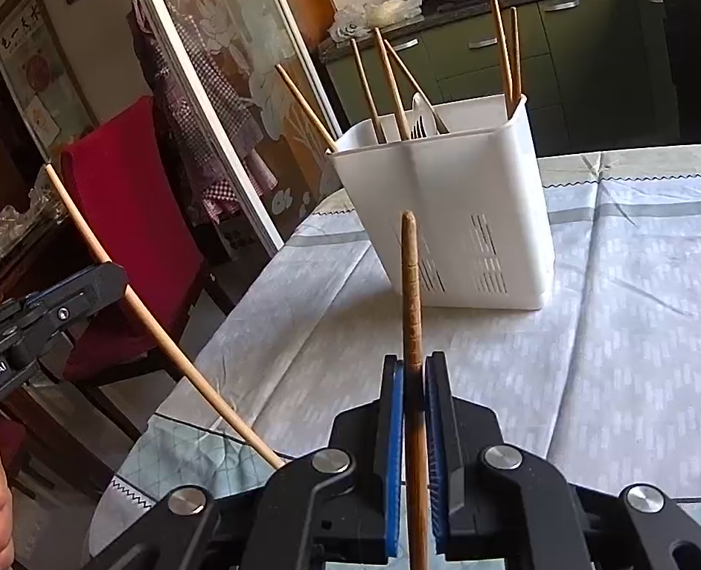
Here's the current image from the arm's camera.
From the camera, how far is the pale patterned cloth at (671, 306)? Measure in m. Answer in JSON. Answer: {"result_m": 0.277}
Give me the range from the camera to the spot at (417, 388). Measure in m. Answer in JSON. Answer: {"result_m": 0.119}
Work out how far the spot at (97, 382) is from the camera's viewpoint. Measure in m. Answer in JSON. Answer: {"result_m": 1.272}
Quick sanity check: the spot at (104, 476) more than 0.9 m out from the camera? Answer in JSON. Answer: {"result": true}
